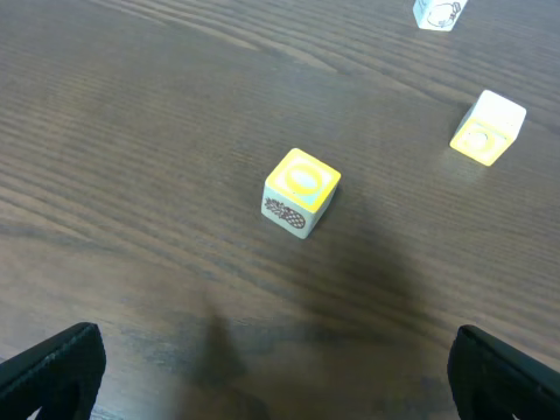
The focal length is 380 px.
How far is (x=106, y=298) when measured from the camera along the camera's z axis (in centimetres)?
18.1

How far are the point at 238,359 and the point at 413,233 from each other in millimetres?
120

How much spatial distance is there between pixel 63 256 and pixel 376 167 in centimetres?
18.5

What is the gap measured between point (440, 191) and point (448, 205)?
10 millimetres

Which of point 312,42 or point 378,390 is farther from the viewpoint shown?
point 312,42

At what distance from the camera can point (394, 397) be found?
174 millimetres

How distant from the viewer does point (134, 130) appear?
0.767 feet

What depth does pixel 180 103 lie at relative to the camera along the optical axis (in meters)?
0.250

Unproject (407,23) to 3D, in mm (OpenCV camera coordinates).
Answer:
(111, -161, 328)

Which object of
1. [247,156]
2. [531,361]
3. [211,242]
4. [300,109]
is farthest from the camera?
[300,109]

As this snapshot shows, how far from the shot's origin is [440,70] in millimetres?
300

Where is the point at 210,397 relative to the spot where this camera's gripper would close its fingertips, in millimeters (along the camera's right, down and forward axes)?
(-28, 48, 70)

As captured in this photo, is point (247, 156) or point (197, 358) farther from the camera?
point (247, 156)

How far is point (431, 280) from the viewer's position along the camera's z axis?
20.7 cm

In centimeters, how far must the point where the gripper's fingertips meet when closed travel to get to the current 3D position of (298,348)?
9.1

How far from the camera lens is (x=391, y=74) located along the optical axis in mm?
291

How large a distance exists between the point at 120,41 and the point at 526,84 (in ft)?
1.038

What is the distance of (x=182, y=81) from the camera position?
26.0cm

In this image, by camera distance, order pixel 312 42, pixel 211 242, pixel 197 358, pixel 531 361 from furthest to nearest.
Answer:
1. pixel 312 42
2. pixel 211 242
3. pixel 197 358
4. pixel 531 361

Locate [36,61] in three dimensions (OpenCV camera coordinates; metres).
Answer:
(-0.166, -0.102, 0.254)

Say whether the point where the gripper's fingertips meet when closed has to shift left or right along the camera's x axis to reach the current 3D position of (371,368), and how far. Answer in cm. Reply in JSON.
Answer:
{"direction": "right", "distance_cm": 4.6}

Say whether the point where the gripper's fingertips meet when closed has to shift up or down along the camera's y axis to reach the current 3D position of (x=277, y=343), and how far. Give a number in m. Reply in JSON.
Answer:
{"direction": "down", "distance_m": 0.030}

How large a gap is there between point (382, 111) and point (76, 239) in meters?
0.211

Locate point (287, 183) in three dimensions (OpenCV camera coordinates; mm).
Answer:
(4, -13, 190)

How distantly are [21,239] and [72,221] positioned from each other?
25 mm

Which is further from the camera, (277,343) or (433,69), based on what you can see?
(433,69)

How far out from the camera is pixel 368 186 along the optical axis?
9.21 inches
